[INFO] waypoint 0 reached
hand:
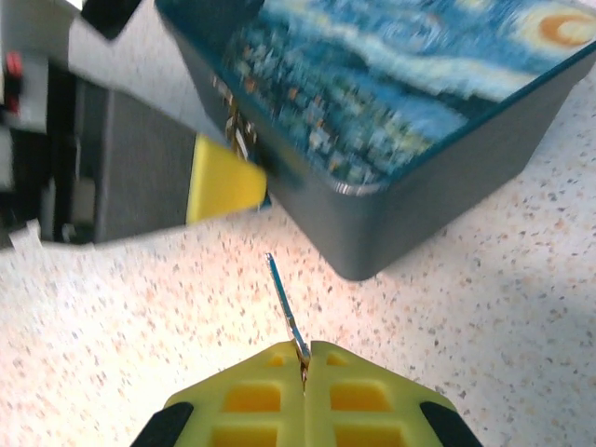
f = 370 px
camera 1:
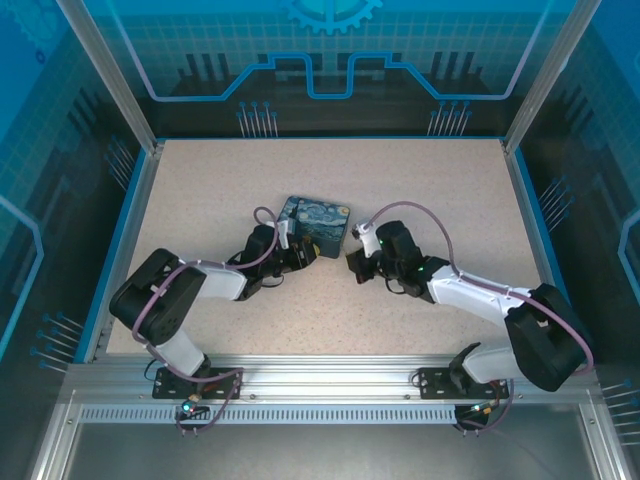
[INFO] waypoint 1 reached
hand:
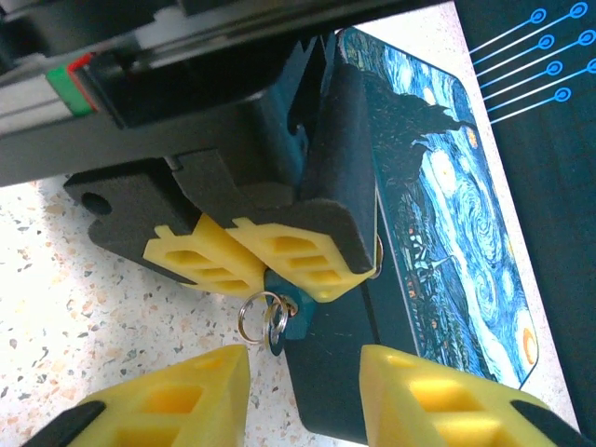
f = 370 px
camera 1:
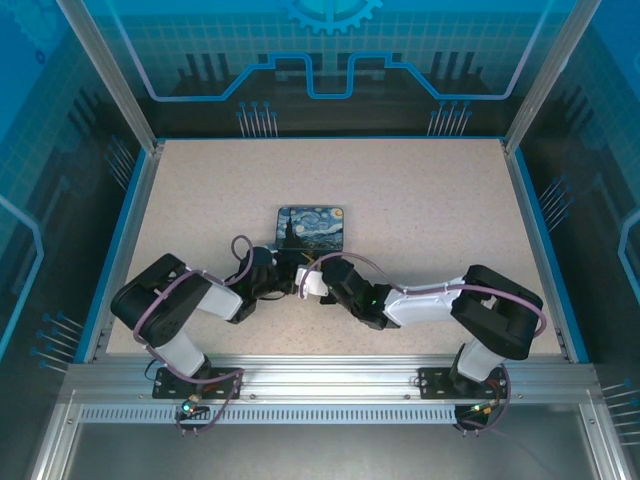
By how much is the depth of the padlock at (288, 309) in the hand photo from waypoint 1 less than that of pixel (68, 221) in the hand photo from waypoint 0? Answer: 4 cm.
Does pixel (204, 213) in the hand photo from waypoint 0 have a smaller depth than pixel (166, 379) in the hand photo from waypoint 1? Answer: Nope.
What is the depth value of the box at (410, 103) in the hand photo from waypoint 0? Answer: 13 cm.
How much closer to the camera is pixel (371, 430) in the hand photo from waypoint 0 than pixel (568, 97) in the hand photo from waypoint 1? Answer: 41 cm.
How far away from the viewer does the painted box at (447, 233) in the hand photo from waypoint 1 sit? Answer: 16 cm.
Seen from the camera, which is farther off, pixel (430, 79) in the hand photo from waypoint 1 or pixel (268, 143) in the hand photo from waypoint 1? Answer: Pixel (430, 79) in the hand photo from waypoint 1.
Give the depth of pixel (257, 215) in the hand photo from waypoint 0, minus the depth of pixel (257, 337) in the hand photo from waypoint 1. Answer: 7 cm.
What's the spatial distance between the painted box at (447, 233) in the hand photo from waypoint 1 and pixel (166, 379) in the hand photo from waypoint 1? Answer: 13 cm.
